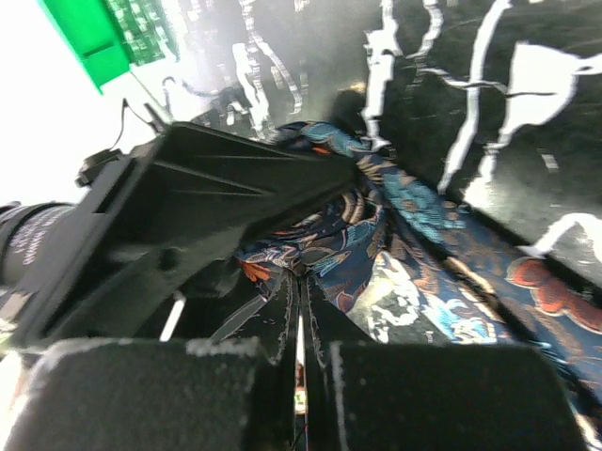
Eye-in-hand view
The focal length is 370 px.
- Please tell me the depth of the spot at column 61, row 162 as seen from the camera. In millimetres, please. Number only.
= 793
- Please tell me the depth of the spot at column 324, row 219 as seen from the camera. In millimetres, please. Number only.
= 147
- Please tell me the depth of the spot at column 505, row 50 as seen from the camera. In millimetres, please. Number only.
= 80
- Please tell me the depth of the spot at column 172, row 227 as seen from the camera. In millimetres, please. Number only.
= 140
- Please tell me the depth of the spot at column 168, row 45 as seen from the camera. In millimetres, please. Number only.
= 304
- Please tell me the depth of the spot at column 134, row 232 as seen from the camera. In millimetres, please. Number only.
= 133
